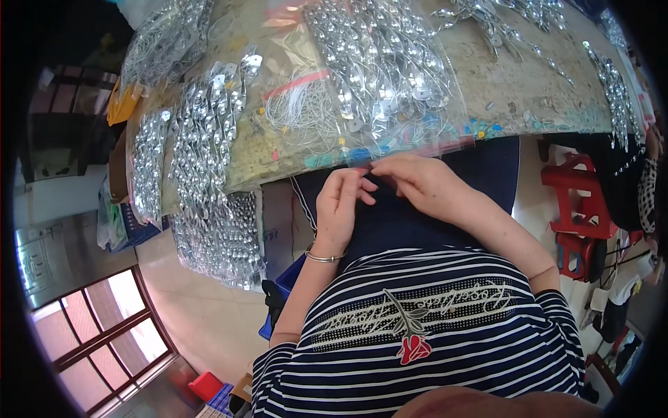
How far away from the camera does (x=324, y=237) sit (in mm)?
295

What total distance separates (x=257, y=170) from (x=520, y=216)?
112.0 centimetres

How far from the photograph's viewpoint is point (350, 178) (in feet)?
0.909

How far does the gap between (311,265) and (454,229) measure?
0.705 ft

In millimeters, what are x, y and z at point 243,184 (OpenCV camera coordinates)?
(-182, -39, 360)

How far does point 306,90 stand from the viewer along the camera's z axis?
312mm

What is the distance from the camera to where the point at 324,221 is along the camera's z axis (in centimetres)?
28.9

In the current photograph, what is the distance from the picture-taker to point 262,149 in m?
0.345

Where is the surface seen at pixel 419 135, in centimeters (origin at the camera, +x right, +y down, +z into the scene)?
(11.3, -10.5, 29.4)

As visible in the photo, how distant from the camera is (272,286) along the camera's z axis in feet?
1.769

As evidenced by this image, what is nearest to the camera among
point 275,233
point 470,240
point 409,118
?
point 470,240

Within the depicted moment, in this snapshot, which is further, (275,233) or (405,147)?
(275,233)

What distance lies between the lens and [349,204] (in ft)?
0.916

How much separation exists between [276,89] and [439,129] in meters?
0.278

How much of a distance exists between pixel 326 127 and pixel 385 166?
4.62 inches

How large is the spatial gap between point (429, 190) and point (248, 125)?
0.318 m

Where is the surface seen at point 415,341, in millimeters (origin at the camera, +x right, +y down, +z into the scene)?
(64, 120, 157)

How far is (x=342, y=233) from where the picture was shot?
28.8cm

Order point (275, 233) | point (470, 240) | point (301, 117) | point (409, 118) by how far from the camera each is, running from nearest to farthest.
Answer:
point (470, 240), point (409, 118), point (301, 117), point (275, 233)

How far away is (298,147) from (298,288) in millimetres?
222

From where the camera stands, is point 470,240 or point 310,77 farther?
point 310,77

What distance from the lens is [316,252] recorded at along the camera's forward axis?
30.6 centimetres

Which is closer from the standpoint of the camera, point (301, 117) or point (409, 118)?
point (409, 118)
